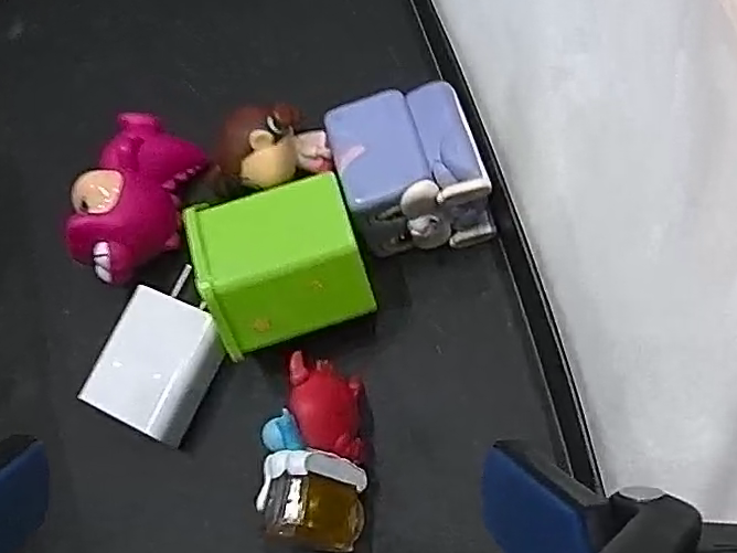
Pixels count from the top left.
[INFO] green cube pixel: [282, 263]
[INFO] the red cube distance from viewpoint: red cube not found
[INFO] pink toy position in the image: [127, 197]
[INFO] white block pixel: [151, 379]
[INFO] lens-to-small amber jar distance: 9.3 inches
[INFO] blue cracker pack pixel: can't see any blue cracker pack
